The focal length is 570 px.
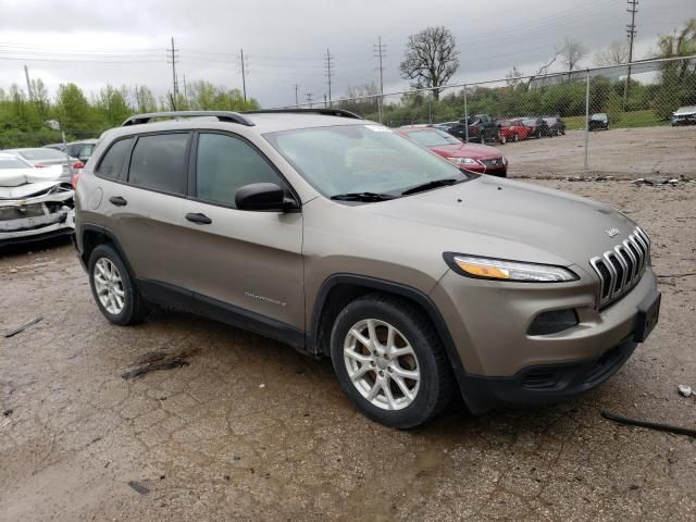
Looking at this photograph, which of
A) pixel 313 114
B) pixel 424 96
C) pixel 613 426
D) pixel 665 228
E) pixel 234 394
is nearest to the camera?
pixel 613 426

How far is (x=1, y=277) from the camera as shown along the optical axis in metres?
7.24

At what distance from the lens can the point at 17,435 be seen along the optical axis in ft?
11.1

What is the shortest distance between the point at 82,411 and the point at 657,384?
11.6 feet

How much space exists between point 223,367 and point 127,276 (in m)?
1.25

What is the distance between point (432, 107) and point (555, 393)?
61.3 feet

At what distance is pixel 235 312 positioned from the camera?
3.73 m

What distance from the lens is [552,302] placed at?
8.32 ft

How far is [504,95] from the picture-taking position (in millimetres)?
17797

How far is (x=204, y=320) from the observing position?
5.07m

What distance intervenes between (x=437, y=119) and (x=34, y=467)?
1890 cm

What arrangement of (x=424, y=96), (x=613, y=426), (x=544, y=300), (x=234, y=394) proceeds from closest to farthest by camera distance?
(x=544, y=300), (x=613, y=426), (x=234, y=394), (x=424, y=96)

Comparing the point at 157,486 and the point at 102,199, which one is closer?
the point at 157,486

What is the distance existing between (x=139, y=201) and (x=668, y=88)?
13945 mm

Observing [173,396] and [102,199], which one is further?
[102,199]

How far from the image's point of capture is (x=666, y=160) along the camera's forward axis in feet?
46.6

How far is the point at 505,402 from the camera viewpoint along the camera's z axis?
2.71 meters

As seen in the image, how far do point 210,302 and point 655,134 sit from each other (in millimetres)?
17121

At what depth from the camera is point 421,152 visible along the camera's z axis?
4.25 metres

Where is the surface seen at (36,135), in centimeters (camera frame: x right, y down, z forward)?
(-2404, -969, 4409)

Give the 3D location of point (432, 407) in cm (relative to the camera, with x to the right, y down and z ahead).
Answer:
(42, 74, 288)

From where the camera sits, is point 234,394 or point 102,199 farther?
point 102,199

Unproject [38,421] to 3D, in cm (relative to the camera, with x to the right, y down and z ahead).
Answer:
(-190, 98, 351)
